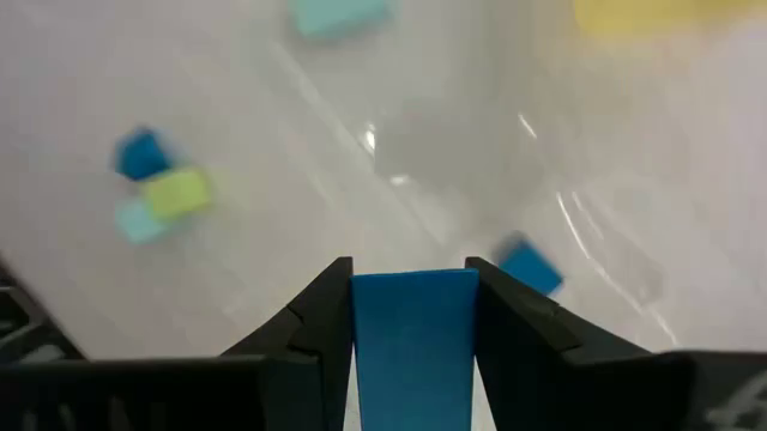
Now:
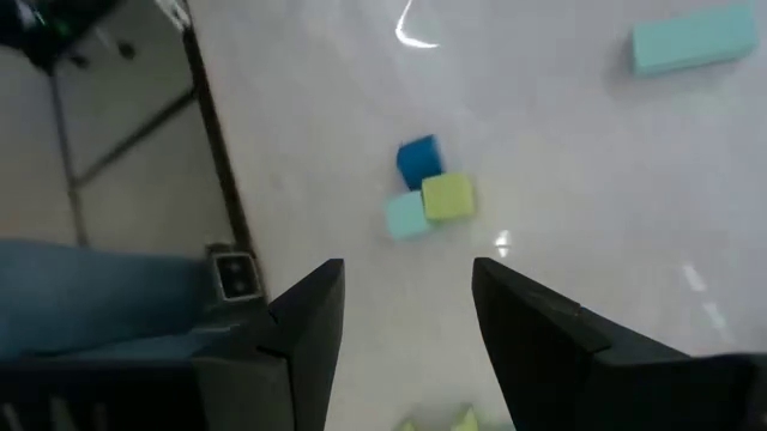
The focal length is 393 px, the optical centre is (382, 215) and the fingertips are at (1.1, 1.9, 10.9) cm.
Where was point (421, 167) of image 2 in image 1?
[147, 165]
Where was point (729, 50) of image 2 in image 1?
[369, 13]
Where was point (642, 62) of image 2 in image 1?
[305, 29]
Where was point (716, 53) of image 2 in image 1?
[359, 14]
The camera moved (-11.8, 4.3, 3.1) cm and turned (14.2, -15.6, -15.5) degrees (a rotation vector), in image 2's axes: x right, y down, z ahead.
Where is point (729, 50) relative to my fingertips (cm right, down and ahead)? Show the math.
Same point in image 1: (369, 13)
Lens distortion: small
With the camera's turn undone = (369, 13) rotated by (-14.2, 15.6, 15.5) degrees = (514, 135)
Parallax in x = 514 - 729 = -215 px
Pixels from centre = 514 - 382 = 132 px
Depth = (focal length * move right - pixels from centre * move ahead) / parallax = (393 * (-11.8) - 132 * 3.1) / (-215) = (-4637.4 - 409.2) / (-215) = -5046.6 / (-215) = 23.5 cm
Right of the camera ≈ 21.1 cm
Down from the camera ≈ -10.0 cm
From the fingertips = (right, down, depth) - fingertips = (21.1, -10.0, 23.5) - (1.1, 1.9, 10.9) = (20.0, -11.9, 12.6) cm
Would the fingertips close on that exact spot? no
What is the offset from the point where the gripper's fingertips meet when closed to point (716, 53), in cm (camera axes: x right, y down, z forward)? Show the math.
Same point in image 1: (359, 14)
Lens distortion: small
With the camera's turn undone = (359, 14) rotated by (-14.2, 15.6, 15.5) degrees = (504, 135)
Parallax in x = 504 - 716 = -212 px
Pixels from centre = 504 - 382 = 122 px
Depth = (focal length * move right - pixels from centre * move ahead) / parallax = (393 * (-11.8) - 122 * 3.1) / (-212) = (-4637.4 - 378.2) / (-212) = -5015.6 / (-212) = 23.7 cm
Right of the camera ≈ 20.5 cm
Down from the camera ≈ -10.0 cm
From the fingertips = (right, down, depth) - fingertips = (20.5, -10.0, 23.7) - (1.1, 1.9, 10.9) = (19.4, -11.9, 12.8) cm
Would the fingertips close on that exact spot? no
